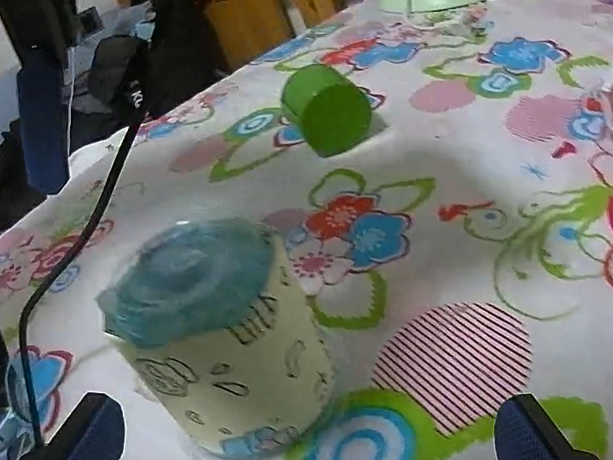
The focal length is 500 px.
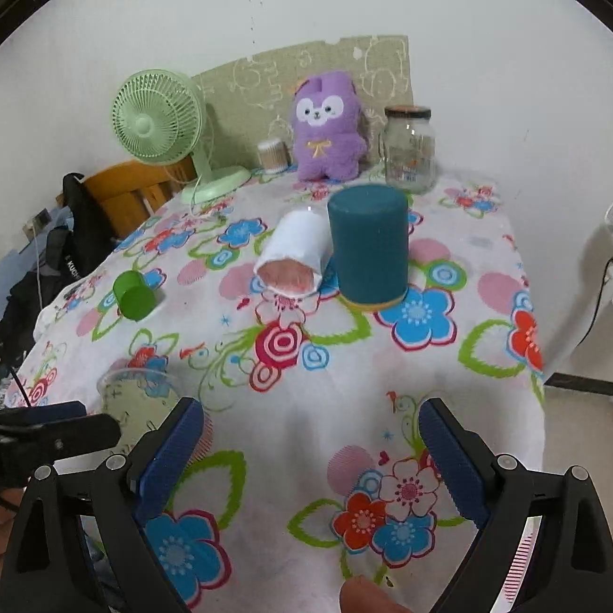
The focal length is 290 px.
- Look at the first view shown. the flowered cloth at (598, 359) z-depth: 157 mm
